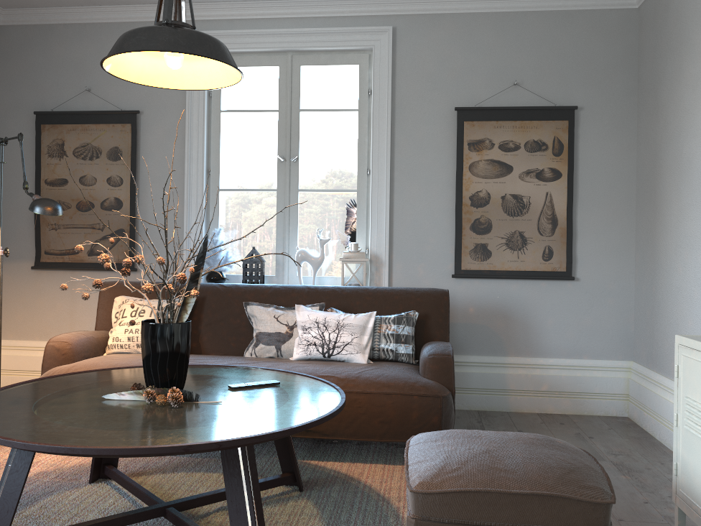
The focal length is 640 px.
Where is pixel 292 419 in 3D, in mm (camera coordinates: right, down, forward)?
(-183, 493, 2019)

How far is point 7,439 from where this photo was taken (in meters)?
1.74

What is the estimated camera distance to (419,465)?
1.84 meters

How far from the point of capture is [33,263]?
181 inches

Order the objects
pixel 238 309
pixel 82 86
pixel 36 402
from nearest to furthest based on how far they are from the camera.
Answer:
pixel 36 402 < pixel 238 309 < pixel 82 86

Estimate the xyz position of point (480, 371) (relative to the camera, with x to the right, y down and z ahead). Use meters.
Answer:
(0.86, 0.72, 4.24)

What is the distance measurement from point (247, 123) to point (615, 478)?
3160 mm

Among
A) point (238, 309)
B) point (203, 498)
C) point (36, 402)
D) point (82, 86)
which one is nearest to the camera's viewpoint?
point (36, 402)

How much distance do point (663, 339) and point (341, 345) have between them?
186 centimetres

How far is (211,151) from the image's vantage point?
4498 millimetres

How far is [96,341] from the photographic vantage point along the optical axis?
361 cm

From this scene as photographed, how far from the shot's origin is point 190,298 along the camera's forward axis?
2298mm

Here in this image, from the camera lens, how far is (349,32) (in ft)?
14.2

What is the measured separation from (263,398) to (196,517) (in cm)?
55

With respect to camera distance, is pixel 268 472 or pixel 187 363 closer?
pixel 187 363

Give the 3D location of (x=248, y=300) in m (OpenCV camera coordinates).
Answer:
(-0.61, 0.22, 3.80)

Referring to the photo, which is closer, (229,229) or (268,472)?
(268,472)

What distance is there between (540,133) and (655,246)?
1011 mm

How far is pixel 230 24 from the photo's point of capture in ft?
14.5

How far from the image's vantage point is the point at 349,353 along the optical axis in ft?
11.1

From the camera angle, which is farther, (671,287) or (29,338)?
(29,338)

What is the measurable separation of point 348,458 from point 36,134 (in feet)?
10.7

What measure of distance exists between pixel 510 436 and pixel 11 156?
4.16 metres
